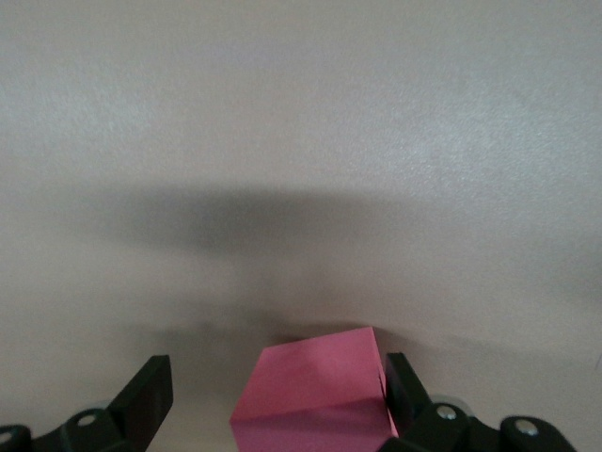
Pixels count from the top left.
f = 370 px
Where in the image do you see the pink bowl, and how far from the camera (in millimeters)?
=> I don't see the pink bowl anywhere in the frame.
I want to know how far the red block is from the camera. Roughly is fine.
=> Around 135 millimetres.
